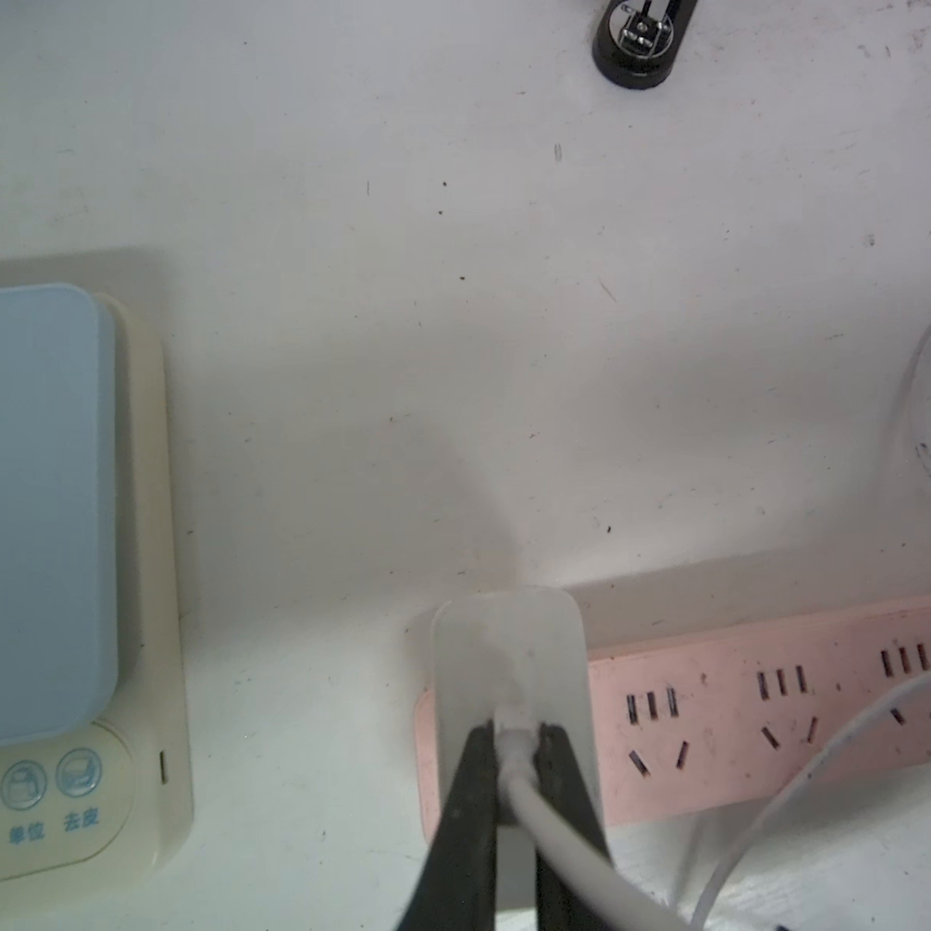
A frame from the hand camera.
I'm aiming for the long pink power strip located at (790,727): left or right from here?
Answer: Right, that's it.
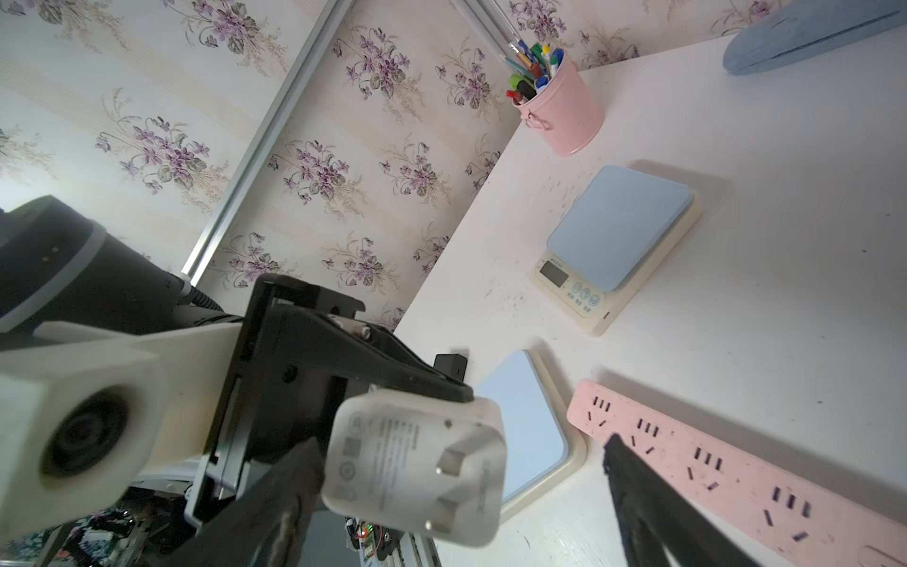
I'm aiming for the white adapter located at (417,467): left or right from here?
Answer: Left, that's it.
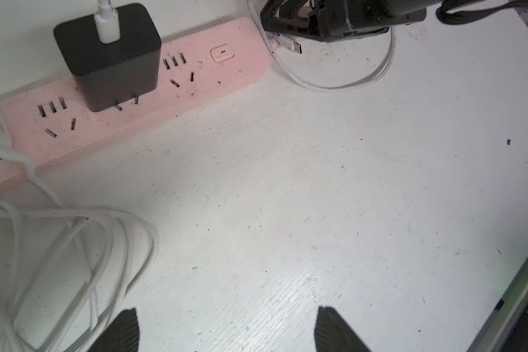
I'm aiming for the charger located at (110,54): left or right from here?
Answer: Left, that's it.
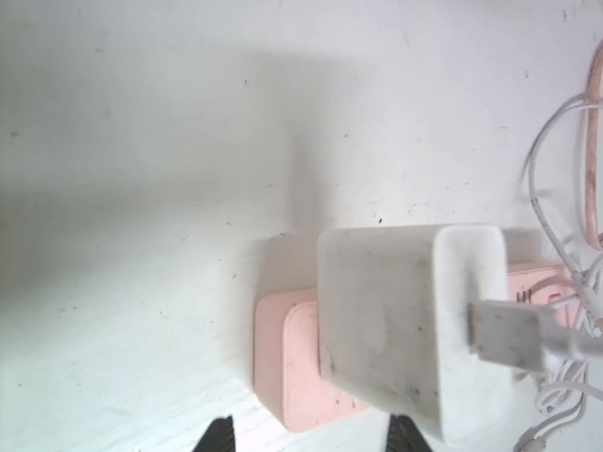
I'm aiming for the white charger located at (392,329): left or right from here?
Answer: Right, that's it.
